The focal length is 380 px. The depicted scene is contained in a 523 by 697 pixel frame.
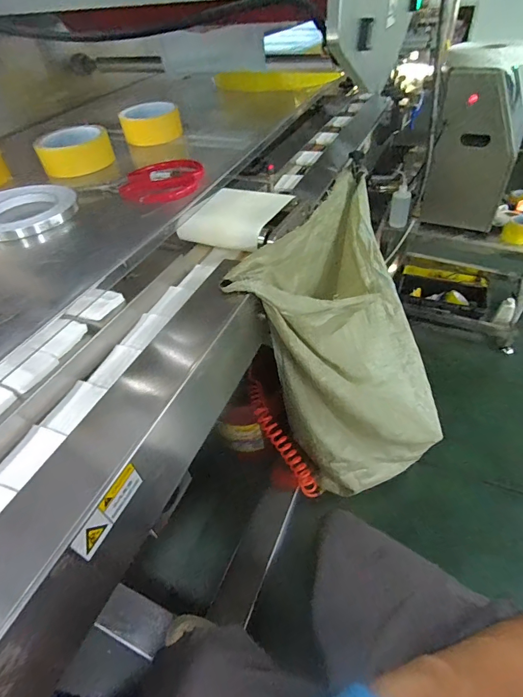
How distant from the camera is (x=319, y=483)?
128.3cm

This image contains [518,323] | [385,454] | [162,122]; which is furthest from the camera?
[518,323]

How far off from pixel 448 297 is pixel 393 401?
2.717 ft

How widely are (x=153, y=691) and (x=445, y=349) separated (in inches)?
64.95

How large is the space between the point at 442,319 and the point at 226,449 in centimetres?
117.8

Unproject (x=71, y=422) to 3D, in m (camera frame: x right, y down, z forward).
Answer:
(-0.274, 0.106, 0.548)

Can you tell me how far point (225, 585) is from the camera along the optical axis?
1040 mm

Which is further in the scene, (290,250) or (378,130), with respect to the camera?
(378,130)

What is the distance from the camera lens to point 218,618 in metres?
0.993

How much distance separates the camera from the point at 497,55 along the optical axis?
1160mm

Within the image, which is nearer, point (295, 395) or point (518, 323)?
point (295, 395)

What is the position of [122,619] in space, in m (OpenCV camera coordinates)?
(-0.348, 0.679, 0.963)

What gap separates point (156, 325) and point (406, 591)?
0.592 m

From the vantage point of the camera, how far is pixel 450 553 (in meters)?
1.210

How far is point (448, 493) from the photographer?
4.218 ft

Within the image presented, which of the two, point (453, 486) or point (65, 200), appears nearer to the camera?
point (65, 200)

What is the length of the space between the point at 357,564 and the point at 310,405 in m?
0.378

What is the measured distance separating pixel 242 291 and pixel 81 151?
311 millimetres

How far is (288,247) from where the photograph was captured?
0.839 meters

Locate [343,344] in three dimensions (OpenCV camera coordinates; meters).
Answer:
(0.259, -0.013, 1.206)

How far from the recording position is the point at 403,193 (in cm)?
151.9

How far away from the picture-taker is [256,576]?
3.497 ft

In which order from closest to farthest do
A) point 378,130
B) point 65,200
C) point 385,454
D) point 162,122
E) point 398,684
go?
point 398,684 < point 65,200 < point 162,122 < point 385,454 < point 378,130
